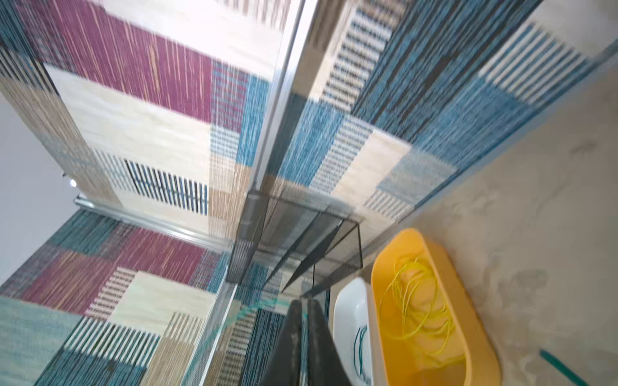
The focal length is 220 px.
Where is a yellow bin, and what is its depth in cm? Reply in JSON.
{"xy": [475, 372], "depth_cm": 24.7}
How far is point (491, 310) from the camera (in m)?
0.303
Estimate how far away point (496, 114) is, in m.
0.365
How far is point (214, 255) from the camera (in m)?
0.828
